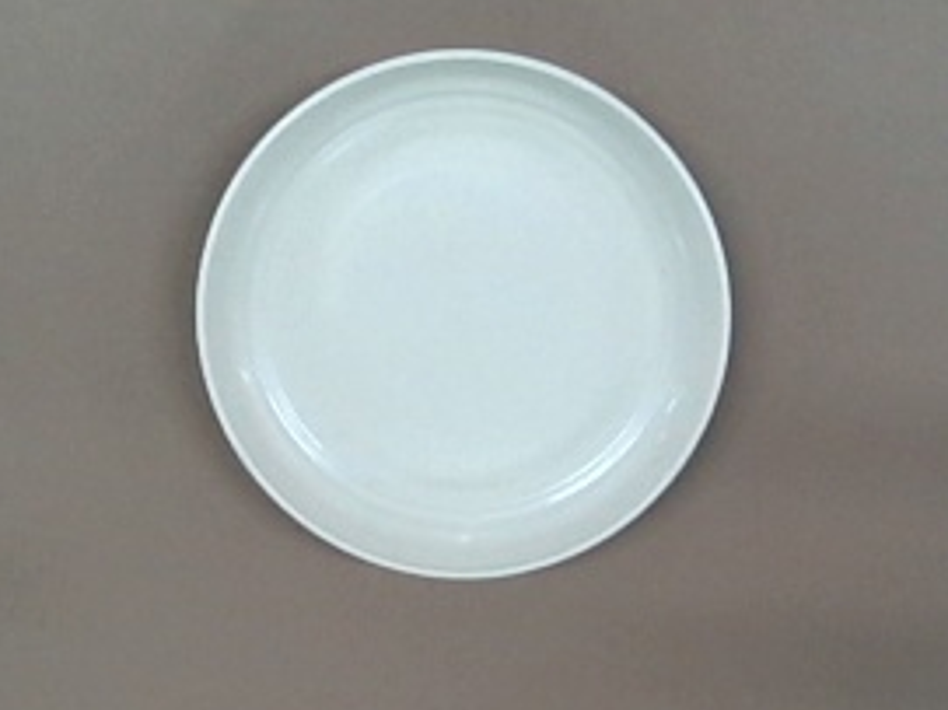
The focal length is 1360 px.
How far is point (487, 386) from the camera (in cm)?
53.2
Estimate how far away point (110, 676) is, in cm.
57.3
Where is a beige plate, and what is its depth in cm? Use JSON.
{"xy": [463, 316], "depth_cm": 52.4}
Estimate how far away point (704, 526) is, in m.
0.553
